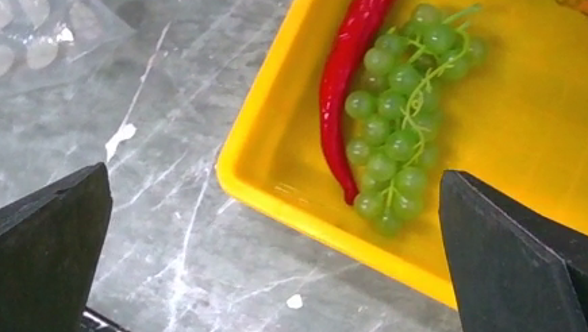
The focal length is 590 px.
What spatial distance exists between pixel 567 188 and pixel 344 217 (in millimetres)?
142

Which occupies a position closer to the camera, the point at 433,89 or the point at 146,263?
the point at 433,89

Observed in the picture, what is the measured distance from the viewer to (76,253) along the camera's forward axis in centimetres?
12.8

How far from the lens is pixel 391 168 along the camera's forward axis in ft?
1.195

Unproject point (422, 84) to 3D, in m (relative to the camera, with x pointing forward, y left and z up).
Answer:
(0.348, -0.077, 0.049)

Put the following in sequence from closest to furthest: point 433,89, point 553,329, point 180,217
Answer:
point 553,329, point 433,89, point 180,217

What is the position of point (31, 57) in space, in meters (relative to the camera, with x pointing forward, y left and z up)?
(0.461, 0.209, 0.087)

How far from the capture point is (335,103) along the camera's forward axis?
0.380 meters

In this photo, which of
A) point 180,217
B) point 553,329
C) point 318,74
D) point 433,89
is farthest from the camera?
point 180,217

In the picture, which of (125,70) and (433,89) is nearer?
(433,89)

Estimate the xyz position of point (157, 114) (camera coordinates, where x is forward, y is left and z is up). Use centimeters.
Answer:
(43.6, 10.2, 3.9)

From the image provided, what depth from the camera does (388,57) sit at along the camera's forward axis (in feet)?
1.164

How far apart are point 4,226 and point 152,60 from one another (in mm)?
355

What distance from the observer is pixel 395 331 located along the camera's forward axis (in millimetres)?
391

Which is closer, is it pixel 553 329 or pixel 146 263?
pixel 553 329

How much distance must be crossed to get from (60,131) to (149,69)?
0.283ft

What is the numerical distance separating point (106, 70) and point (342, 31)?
19.1 centimetres

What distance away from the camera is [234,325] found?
41.5cm

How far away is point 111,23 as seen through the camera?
0.449m

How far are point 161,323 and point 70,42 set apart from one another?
0.741ft

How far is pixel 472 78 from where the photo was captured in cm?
38.4

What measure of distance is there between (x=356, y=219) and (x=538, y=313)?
11.96 inches

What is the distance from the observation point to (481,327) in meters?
0.118
